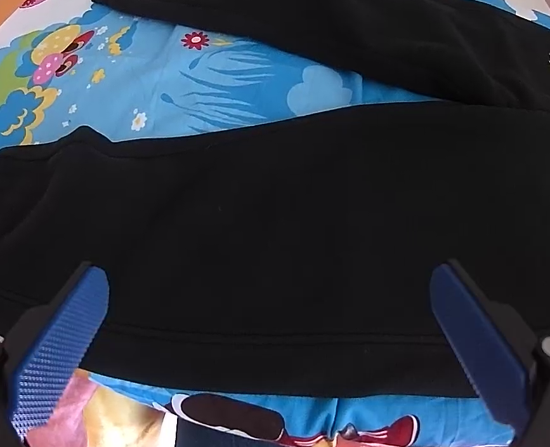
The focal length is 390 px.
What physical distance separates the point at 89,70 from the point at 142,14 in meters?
0.112

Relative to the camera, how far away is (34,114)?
1.240 feet

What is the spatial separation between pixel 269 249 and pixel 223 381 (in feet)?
0.320

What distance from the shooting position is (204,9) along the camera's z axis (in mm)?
416

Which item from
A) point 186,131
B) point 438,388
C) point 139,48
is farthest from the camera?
point 139,48

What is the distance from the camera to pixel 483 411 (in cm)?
24.1

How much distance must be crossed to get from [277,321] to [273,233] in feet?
0.205

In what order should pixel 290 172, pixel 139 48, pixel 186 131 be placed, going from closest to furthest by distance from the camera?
pixel 290 172 → pixel 186 131 → pixel 139 48

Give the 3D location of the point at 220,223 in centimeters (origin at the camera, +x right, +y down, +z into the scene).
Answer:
(-3.9, 0.1, 28.3)

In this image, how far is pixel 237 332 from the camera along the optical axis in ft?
0.832

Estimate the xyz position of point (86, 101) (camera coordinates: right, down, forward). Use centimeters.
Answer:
(-20.9, -12.7, 38.0)

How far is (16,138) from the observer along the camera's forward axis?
0.362 meters

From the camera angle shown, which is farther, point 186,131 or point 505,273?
point 186,131

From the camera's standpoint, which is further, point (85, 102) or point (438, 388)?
point (85, 102)

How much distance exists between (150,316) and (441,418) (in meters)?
0.219

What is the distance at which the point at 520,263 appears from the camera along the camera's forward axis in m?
0.263

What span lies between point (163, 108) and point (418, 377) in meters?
0.324

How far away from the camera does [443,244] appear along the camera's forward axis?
27.1cm

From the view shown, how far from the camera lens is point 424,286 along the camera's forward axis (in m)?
0.261

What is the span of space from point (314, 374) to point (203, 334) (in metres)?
0.078

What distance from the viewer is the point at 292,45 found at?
388 mm

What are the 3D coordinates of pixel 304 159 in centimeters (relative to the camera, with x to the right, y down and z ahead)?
(2.3, -4.9, 30.1)
